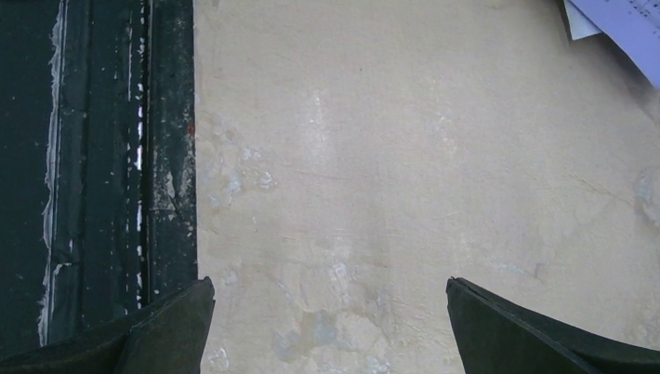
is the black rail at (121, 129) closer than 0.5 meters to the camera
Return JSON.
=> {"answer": true}
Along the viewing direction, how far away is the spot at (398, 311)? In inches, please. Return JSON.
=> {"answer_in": 11.6}
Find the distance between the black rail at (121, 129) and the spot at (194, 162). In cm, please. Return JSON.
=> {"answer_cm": 6.1}
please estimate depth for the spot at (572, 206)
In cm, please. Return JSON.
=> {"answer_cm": 31.7}
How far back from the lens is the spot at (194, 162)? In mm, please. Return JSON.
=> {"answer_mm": 312}
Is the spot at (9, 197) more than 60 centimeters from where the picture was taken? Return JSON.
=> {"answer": false}
